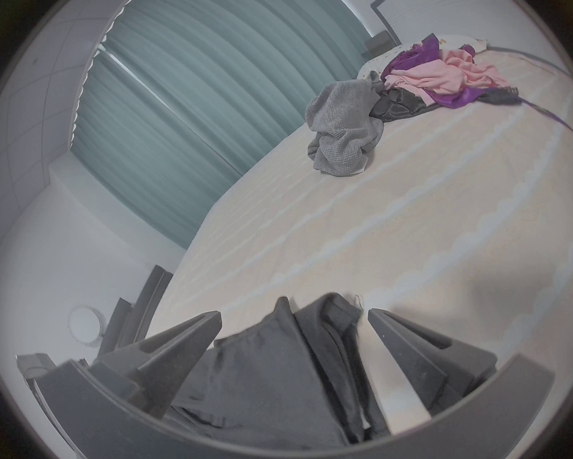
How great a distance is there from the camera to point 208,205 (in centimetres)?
181.0

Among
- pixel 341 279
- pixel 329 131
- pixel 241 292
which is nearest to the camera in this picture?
pixel 341 279

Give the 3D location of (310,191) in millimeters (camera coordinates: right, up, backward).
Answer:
(45, 71, -298)

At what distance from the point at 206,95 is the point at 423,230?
5.535ft

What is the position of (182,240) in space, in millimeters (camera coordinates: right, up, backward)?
(-1629, -164, -2263)

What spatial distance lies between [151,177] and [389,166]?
2.269 m

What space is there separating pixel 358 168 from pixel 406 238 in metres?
0.146

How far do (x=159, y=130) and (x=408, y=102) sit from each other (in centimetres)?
195.0

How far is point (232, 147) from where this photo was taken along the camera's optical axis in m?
1.378

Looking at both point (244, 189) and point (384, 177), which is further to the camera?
point (244, 189)

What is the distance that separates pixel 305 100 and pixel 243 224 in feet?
4.167

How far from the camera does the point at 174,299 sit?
1.769 feet

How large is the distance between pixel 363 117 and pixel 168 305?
0.896 metres

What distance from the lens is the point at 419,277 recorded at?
101mm

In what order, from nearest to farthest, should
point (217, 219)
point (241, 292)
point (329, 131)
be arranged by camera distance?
point (329, 131), point (241, 292), point (217, 219)

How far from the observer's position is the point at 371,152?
0.799 feet

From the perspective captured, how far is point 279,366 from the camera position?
0.125 metres

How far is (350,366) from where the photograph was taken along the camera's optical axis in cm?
9.2

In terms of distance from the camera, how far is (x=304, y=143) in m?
0.570

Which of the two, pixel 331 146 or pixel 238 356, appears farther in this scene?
pixel 331 146

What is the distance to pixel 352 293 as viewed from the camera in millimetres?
134

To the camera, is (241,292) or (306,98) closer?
(241,292)

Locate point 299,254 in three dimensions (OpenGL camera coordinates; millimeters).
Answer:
(17, -33, -215)
